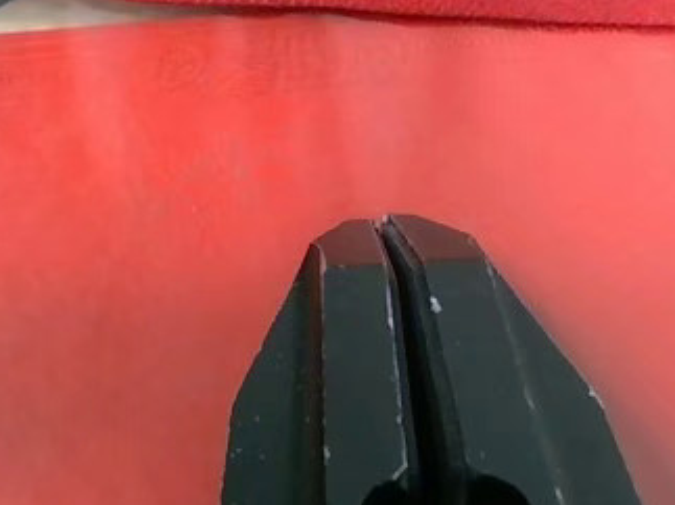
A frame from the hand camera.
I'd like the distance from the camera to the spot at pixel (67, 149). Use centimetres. roughly 10.6cm
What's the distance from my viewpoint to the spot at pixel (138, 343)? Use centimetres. roughly 9.9cm
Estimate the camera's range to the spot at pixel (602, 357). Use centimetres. roughly 10.3cm
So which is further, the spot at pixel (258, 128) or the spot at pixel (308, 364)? the spot at pixel (258, 128)
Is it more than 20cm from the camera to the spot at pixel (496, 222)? no
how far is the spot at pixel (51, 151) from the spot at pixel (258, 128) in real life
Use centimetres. roughly 2.8cm
